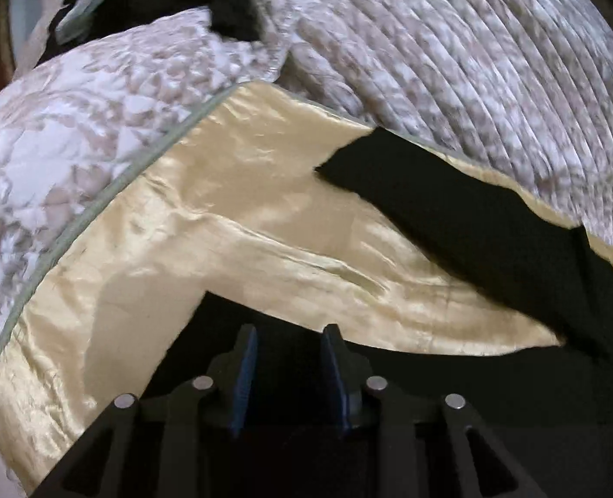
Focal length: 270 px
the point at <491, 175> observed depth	287 mm
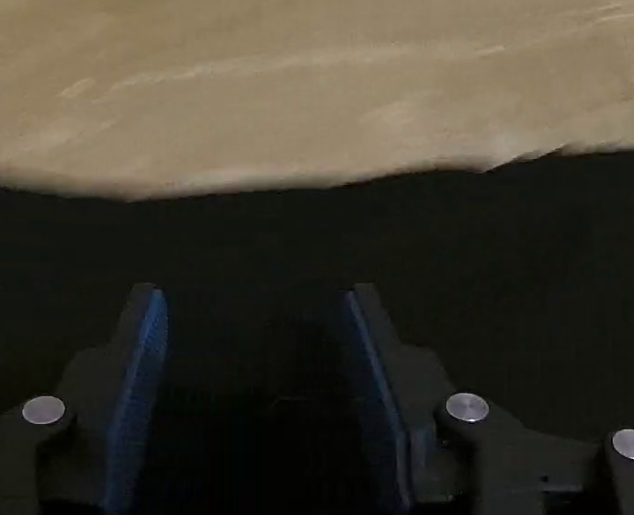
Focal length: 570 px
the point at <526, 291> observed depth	144 mm
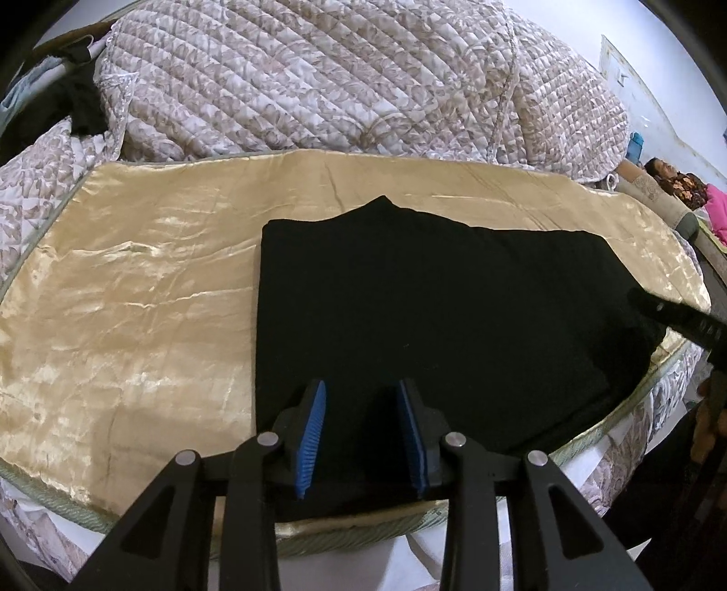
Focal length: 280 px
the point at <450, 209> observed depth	287 mm
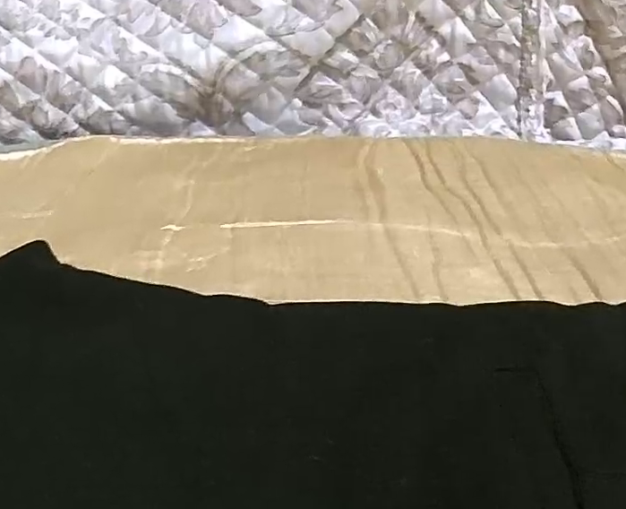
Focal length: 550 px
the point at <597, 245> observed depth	289 mm
